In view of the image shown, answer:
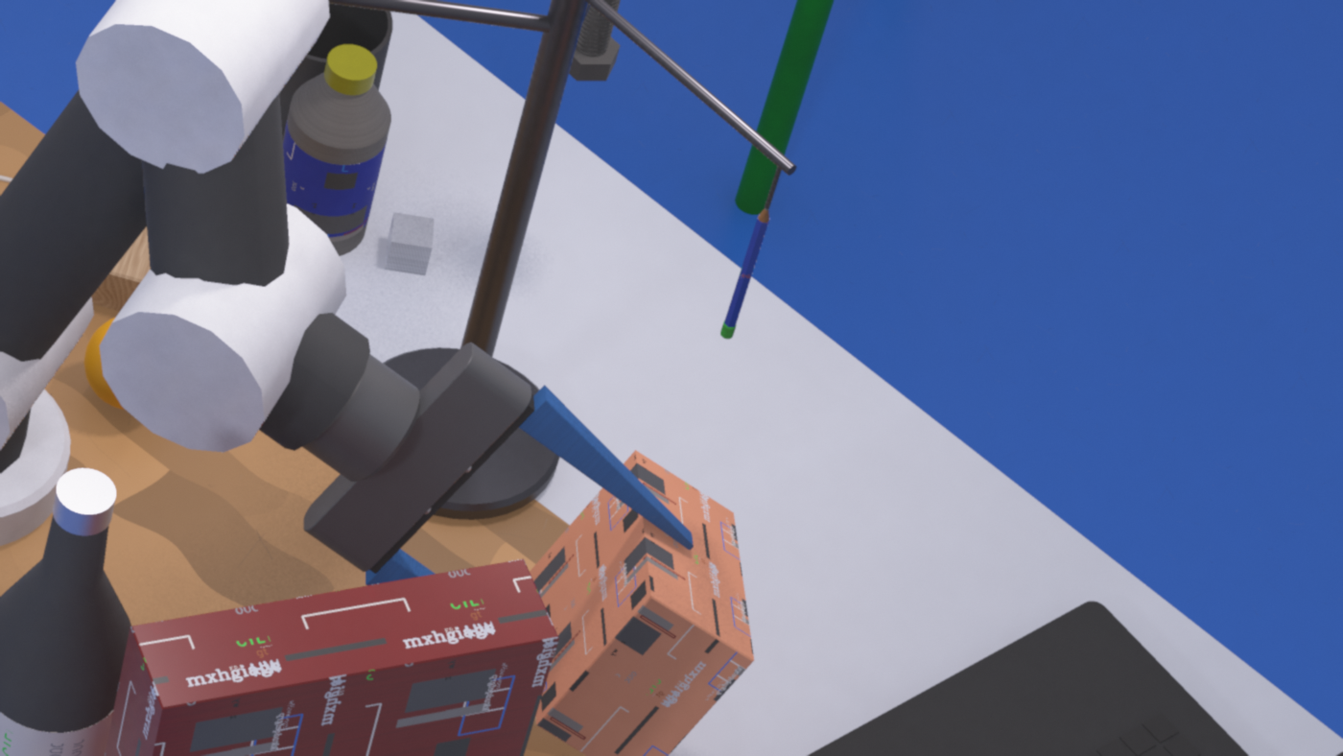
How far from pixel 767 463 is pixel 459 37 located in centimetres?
117.7

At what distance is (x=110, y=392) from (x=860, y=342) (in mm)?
1178

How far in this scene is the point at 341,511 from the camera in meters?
2.642

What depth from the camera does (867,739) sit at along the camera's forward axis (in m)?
2.835

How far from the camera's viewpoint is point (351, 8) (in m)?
3.050

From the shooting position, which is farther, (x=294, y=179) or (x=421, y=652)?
(x=294, y=179)

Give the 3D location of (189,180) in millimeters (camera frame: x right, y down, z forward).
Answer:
(-249, -102, 2526)

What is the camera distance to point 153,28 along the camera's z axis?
2.465 metres

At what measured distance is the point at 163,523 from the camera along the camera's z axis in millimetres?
2849

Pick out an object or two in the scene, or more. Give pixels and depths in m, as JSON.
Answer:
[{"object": "box", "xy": [642, 621], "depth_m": 2.611}]

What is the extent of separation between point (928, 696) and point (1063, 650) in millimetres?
97

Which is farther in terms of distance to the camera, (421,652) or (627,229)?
(627,229)

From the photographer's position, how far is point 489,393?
261.2 centimetres

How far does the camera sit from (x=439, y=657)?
2446 mm

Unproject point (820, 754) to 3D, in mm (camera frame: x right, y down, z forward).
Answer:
(86, 217, 2821)

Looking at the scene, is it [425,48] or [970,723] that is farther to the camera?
[425,48]

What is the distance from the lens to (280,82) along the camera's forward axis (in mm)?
2520

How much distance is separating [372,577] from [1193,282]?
1532mm
